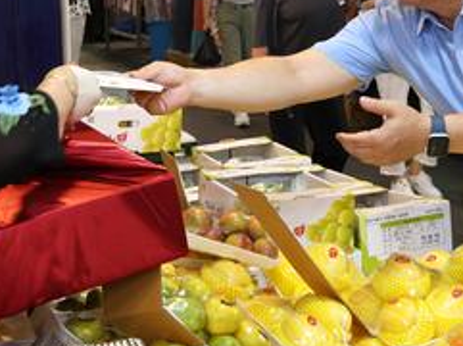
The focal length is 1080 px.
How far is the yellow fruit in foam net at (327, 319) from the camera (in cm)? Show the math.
Opposite edges: (301, 298), (355, 332)
Real size ≈ 13.3 cm
Apparent size = sqrt((355 - 301)^2 + (332 - 298)^2) = 64 px
Distance from the camera = focal length * real size / apparent size = 1080 * 13.3 / 64 = 224.4 cm
